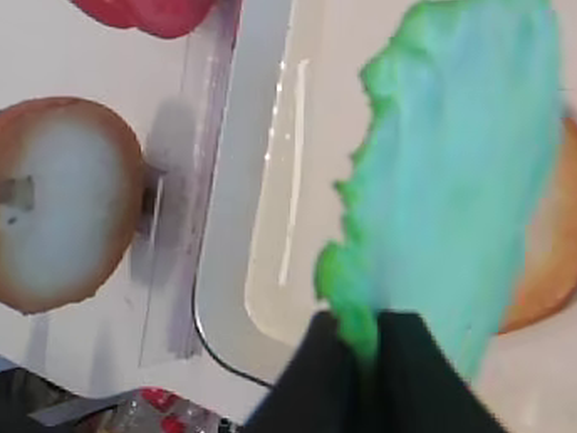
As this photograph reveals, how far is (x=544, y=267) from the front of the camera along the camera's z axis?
0.921ft

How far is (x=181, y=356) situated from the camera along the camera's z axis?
0.404m

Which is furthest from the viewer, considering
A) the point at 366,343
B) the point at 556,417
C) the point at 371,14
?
the point at 371,14

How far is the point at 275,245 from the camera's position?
0.373 metres

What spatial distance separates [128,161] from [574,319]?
0.695ft

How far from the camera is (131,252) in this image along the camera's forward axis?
1.383 feet

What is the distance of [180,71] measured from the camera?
40.2 centimetres

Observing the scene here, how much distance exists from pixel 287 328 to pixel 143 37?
0.162 metres

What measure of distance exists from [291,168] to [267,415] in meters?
0.281

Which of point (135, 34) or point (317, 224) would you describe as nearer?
point (317, 224)

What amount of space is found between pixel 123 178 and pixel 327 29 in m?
0.118

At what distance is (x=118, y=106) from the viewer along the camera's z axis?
427mm

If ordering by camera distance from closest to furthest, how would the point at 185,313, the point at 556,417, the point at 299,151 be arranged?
the point at 556,417 < the point at 299,151 < the point at 185,313

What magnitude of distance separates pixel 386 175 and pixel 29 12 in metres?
0.382

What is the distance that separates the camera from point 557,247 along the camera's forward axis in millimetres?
278

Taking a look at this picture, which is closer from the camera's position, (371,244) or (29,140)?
(371,244)

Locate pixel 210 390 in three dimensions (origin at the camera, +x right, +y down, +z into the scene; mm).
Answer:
(-37, 83, 398)

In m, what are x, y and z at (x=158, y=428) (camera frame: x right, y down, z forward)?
(-0.198, 0.327, 1.303)

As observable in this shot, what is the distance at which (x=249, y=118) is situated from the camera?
0.363 metres

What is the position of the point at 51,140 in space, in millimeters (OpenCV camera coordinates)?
(-98, -32, 353)

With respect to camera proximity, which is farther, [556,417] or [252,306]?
[252,306]

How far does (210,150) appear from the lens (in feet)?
1.258
